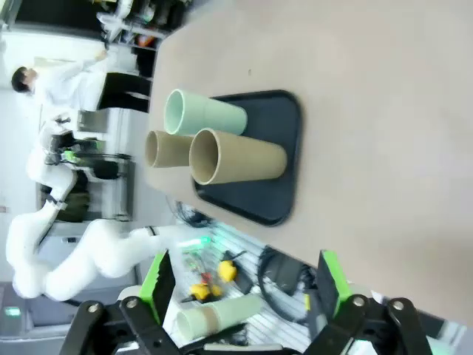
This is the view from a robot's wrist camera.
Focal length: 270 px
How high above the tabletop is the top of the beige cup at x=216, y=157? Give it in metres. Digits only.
0.160
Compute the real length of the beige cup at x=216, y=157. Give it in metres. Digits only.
0.168
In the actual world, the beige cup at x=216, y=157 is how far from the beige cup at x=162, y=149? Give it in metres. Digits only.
0.152
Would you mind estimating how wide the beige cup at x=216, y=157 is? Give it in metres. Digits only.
0.074
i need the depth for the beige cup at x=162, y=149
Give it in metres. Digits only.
0.553
